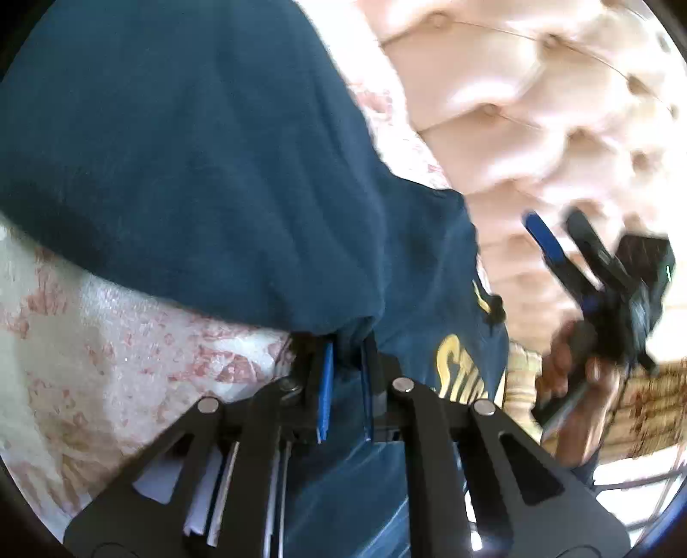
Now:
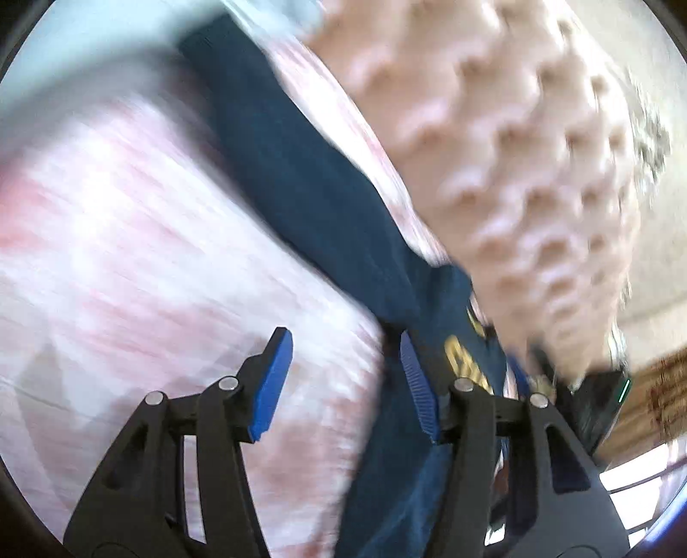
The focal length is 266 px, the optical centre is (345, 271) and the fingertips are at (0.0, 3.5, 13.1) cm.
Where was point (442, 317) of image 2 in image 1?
[436, 293]
